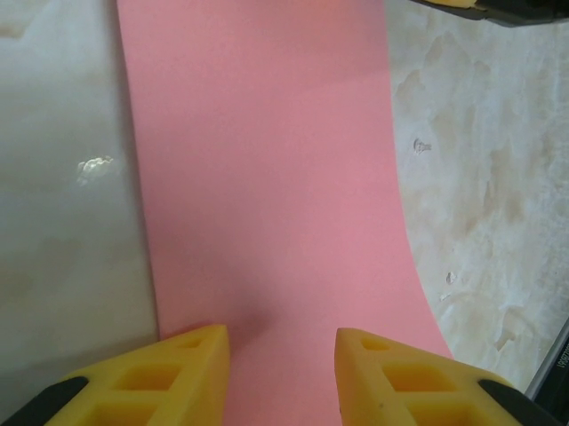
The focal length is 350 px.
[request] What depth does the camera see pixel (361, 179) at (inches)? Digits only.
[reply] 5.0
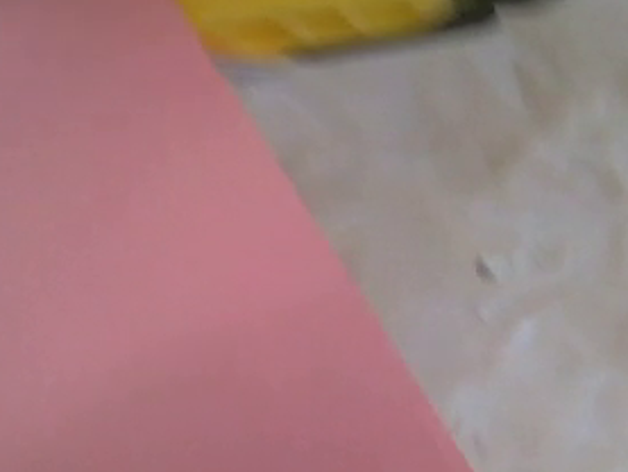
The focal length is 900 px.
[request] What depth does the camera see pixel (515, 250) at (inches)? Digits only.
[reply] 8.7
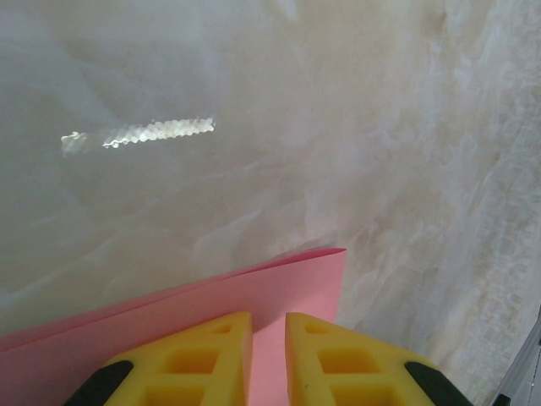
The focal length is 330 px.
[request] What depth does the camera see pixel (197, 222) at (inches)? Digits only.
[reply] 3.0
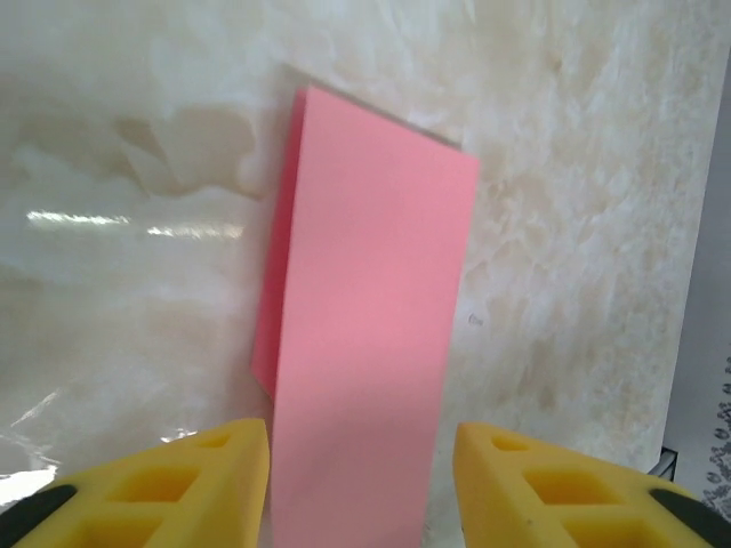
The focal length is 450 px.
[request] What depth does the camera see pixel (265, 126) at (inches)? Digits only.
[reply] 5.6
